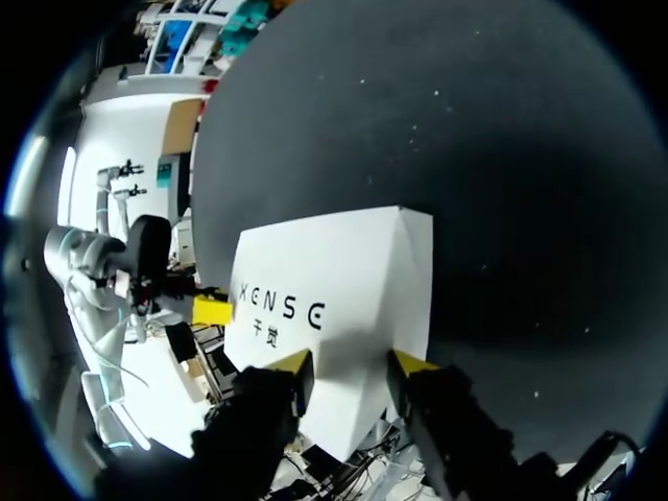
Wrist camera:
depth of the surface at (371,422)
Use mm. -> Somewhere near 108 millimeters.
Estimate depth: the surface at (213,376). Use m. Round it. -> The surface at (213,376) sits about 1.33 meters away.
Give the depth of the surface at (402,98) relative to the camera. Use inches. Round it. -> Depth: 5 inches.
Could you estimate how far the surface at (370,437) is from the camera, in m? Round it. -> That's 0.88 meters.
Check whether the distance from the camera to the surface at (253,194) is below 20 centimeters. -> no
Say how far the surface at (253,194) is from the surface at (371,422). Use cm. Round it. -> 30 centimeters
